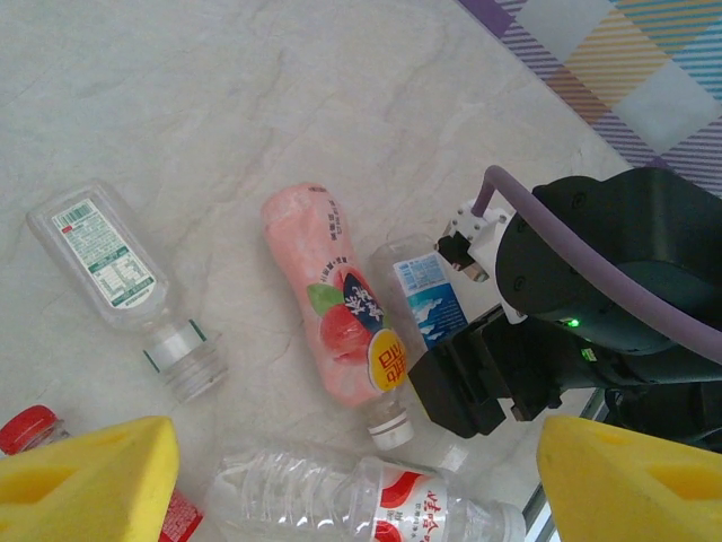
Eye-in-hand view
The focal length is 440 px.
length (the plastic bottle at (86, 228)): 161mm
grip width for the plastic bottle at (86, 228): 52mm
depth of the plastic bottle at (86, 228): 285mm
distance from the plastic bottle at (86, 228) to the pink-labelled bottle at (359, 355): 198mm
